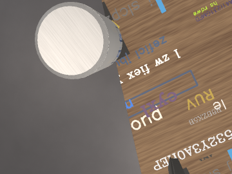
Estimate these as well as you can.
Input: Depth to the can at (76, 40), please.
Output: The camera is 25.6 cm from the can at (76, 40).
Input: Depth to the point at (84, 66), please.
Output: The camera is 25.8 cm from the point at (84, 66).
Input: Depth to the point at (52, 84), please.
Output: The camera is 39.1 cm from the point at (52, 84).
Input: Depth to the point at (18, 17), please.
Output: The camera is 38.5 cm from the point at (18, 17).
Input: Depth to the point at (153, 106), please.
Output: The camera is 37.9 cm from the point at (153, 106).
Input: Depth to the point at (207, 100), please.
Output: The camera is 37.0 cm from the point at (207, 100).
